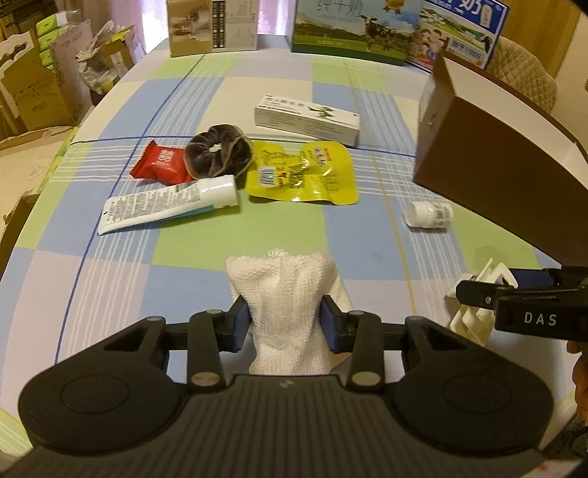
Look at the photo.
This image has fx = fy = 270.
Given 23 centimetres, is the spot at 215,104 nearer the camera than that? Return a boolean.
False

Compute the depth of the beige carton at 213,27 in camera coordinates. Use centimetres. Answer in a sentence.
The distance between the lens and the beige carton at 213,27 is 41.0 centimetres.

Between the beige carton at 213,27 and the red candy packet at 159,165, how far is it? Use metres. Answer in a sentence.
In the real scene, the red candy packet at 159,165 and the beige carton at 213,27 are separated by 0.377 metres, point to point.

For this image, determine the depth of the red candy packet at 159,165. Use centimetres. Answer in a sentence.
The camera sees the red candy packet at 159,165 at a depth of 24.4 centimetres.

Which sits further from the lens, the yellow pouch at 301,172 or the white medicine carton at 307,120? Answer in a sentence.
When the white medicine carton at 307,120 and the yellow pouch at 301,172 are compared by camera distance, the farther is the white medicine carton.

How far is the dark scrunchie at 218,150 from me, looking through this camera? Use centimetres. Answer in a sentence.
Seen from the camera, the dark scrunchie at 218,150 lies at a depth of 24.1 centimetres.

